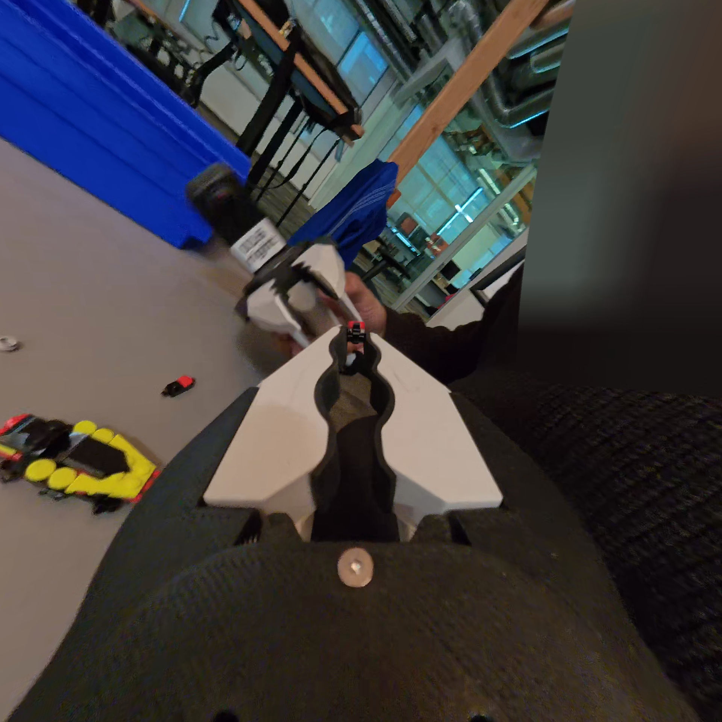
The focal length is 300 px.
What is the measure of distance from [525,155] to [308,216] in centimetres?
285.4

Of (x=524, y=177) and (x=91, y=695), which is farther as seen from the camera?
(x=524, y=177)

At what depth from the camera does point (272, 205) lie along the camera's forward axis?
3.621 meters

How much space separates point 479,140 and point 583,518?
549.4cm

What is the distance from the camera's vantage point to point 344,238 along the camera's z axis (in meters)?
1.458

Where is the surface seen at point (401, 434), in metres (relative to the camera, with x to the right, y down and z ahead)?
(0.011, 0.019, 0.080)

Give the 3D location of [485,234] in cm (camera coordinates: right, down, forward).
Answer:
(195.1, -199.3, 475.6)

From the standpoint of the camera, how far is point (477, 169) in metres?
4.932

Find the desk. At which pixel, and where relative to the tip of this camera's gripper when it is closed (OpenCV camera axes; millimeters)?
[97, 293], offset (-197, -36, 74)

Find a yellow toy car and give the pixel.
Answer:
[78,457]

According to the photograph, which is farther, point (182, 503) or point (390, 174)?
point (390, 174)

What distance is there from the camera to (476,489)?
6.7 cm

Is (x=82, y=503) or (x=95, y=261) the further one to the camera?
(x=95, y=261)

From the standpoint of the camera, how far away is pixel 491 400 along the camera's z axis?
0.720 ft

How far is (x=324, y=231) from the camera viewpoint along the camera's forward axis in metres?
1.518

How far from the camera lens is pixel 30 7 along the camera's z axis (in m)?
0.343

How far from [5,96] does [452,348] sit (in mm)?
466

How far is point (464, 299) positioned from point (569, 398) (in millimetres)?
2997

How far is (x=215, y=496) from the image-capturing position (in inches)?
2.56
